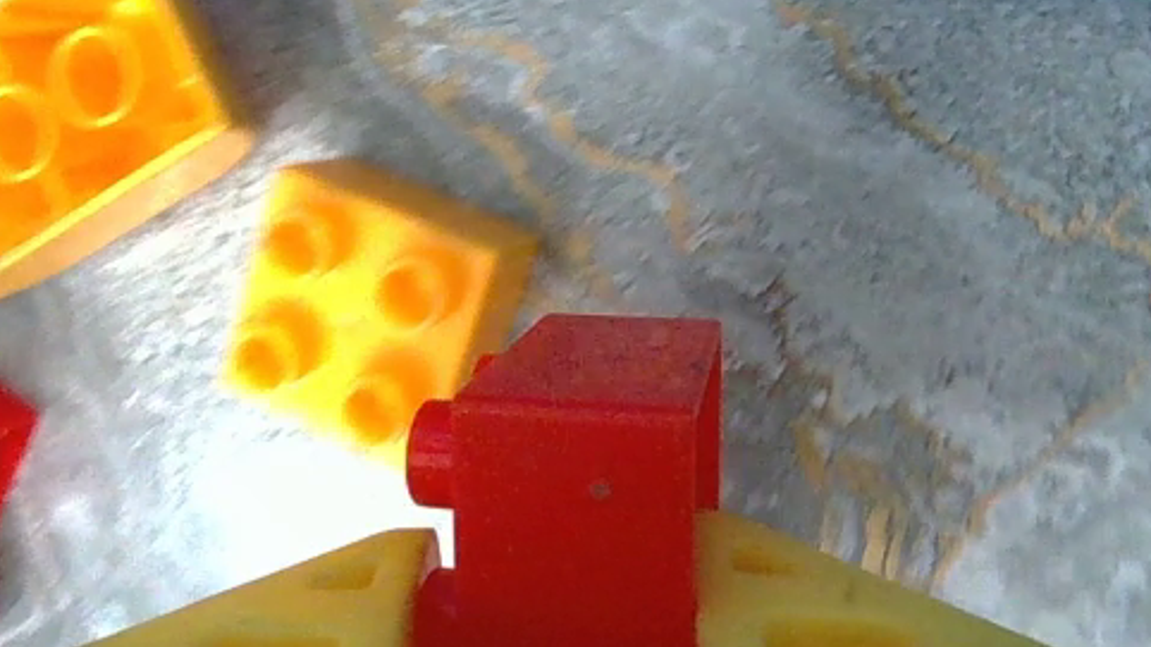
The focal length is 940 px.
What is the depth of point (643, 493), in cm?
7.2
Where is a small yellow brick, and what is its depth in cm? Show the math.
Location: (371, 304)
Edge pixels: (321, 433), (415, 188)
Size in pixels = √((415 − 321)² + (433 − 188)²) = 262 px
Physical size ≈ 3.4 cm
Distance from the camera = focal length × physical size / size in pixels = 940 × 3.4 / 262 = 12.2 cm
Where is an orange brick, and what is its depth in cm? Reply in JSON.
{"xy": [25, 111], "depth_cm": 12.8}
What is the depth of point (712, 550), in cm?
8.3
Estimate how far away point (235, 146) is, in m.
0.127
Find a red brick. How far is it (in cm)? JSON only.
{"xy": [586, 481], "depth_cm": 7.2}
